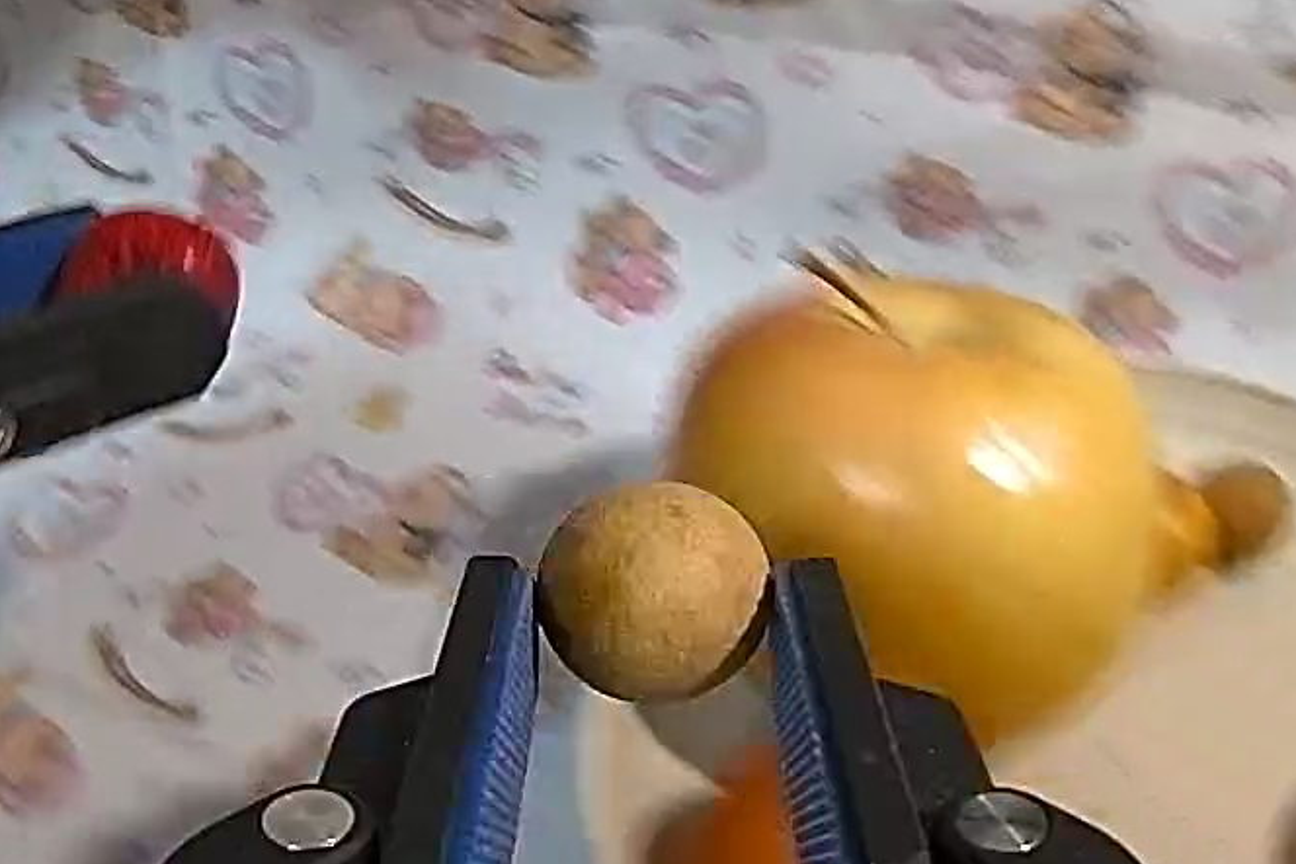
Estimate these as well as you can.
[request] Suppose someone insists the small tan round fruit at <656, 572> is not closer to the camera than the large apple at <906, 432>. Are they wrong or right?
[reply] wrong
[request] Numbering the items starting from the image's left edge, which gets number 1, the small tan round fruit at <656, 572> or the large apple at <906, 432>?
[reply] the small tan round fruit
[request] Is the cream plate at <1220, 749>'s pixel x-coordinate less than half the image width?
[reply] no
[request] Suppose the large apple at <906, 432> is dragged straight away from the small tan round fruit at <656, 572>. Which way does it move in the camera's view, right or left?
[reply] right
